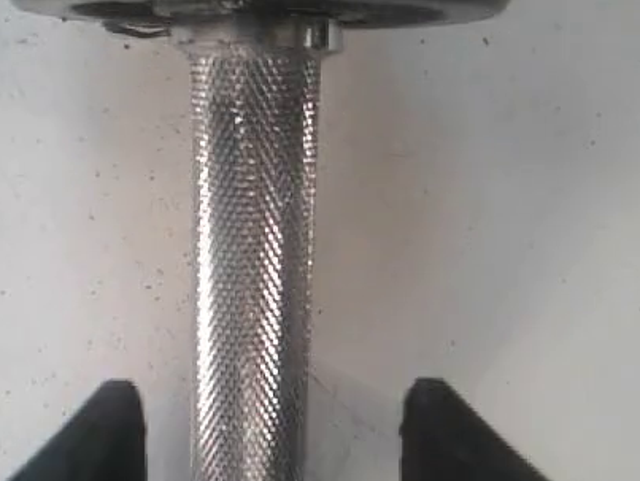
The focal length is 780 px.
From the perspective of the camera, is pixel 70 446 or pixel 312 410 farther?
pixel 312 410

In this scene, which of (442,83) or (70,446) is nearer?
(70,446)

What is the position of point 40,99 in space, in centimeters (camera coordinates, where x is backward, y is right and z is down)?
(-18.5, -6.8, -3.4)

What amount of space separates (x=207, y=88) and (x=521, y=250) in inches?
4.44

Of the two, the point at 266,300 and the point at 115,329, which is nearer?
the point at 266,300

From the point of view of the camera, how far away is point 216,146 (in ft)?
0.441

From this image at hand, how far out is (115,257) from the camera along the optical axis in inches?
7.69

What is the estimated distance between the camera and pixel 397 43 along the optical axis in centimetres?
19.7

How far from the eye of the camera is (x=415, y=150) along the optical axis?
0.203 metres

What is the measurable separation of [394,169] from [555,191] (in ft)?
0.144

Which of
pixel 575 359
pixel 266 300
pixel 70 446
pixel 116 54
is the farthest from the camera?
pixel 575 359

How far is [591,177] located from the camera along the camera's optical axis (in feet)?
0.701

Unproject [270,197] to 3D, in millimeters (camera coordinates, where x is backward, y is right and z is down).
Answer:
(-135, -9, -7)

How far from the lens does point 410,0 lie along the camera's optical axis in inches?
4.28

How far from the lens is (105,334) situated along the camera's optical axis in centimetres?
19.9

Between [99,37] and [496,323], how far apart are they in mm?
128

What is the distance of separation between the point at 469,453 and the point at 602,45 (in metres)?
0.146

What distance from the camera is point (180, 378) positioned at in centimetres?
20.4

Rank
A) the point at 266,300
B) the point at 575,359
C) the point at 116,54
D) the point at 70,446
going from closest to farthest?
the point at 70,446 < the point at 266,300 < the point at 116,54 < the point at 575,359

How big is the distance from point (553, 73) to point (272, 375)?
0.115 meters

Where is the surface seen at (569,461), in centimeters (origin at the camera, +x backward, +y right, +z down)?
(-22.9, 7.0, 6.2)

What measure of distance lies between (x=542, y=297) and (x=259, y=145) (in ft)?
0.377

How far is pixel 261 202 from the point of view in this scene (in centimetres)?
13.5
